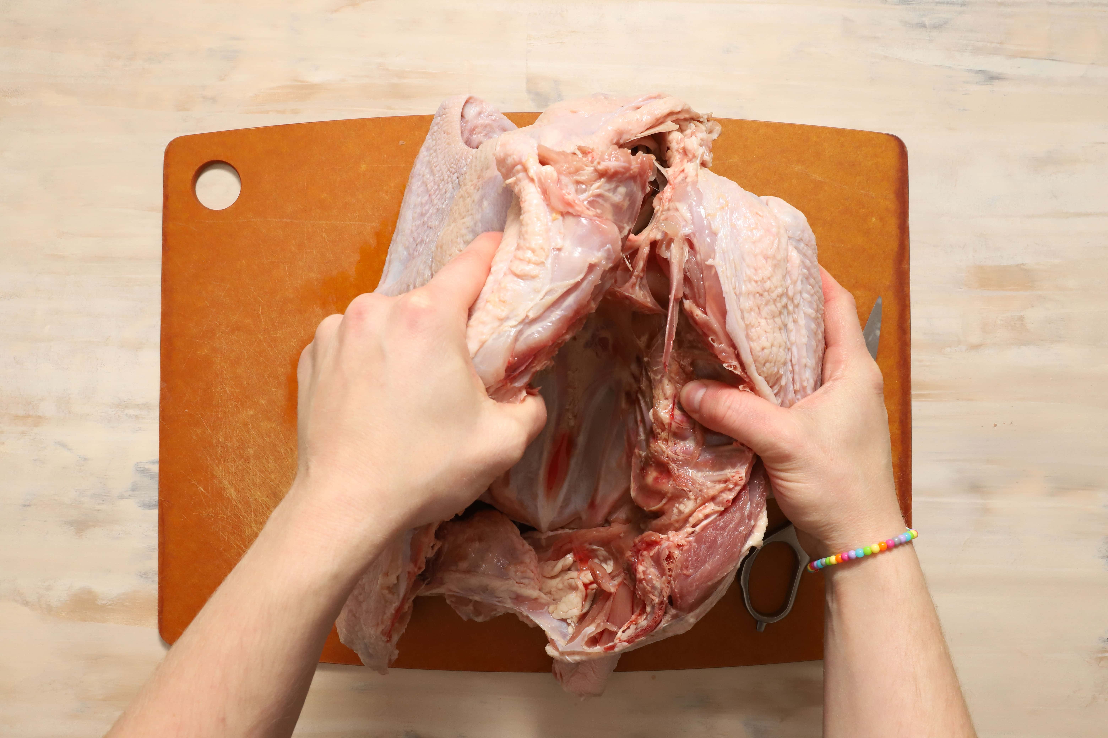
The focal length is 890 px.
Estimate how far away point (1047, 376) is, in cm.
58.5
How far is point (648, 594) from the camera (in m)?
0.435
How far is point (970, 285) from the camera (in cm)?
58.6
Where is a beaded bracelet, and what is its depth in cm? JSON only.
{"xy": [863, 551], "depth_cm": 43.7}
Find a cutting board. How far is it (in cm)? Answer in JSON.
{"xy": [340, 257], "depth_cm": 57.1}
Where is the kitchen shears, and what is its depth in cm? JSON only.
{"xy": [789, 529], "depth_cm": 53.4}
